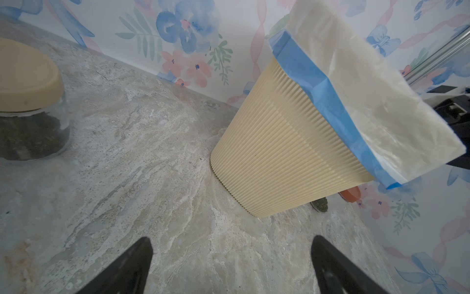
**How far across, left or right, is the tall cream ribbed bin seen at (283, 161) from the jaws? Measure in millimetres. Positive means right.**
79

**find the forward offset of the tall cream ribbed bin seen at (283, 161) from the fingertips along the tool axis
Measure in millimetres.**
155

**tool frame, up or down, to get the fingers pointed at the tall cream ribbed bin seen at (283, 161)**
down

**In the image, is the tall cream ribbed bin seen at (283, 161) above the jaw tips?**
yes

